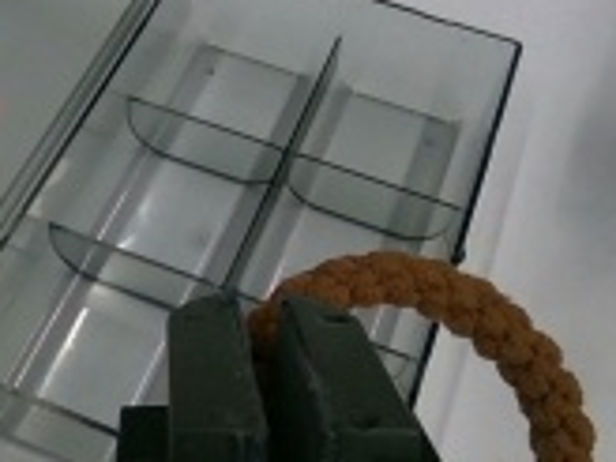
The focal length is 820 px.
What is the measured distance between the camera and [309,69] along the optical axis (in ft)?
1.081

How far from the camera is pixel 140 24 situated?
28.0cm

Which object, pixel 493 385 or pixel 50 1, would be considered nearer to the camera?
pixel 493 385

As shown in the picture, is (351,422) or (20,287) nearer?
(351,422)

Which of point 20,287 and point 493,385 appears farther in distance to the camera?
point 493,385

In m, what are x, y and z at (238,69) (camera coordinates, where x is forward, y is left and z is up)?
(0.331, 0.029, 0.064)

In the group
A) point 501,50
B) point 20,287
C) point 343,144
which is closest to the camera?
point 20,287

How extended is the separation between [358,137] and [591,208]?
0.089m

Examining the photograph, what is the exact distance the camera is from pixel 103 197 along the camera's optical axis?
0.286 meters

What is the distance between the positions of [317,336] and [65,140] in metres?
0.179

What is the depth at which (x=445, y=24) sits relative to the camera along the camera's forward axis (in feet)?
0.969

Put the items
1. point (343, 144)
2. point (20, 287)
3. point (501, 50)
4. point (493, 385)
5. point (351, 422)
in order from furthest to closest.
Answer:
1. point (343, 144)
2. point (501, 50)
3. point (493, 385)
4. point (20, 287)
5. point (351, 422)

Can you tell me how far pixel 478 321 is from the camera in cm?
10.2

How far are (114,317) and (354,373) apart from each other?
0.627 feet

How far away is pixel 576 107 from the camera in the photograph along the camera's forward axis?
0.346m

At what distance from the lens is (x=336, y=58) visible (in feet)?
1.045

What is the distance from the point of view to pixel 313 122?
320 mm

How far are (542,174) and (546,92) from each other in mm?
42

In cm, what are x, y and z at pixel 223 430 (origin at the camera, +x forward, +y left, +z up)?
(7.5, 0.8, -1.9)

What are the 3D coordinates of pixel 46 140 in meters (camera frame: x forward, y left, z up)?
(0.245, 0.080, 0.028)

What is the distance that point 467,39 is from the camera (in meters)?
0.297

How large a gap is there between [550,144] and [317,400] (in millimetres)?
272

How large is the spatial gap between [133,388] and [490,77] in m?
0.166
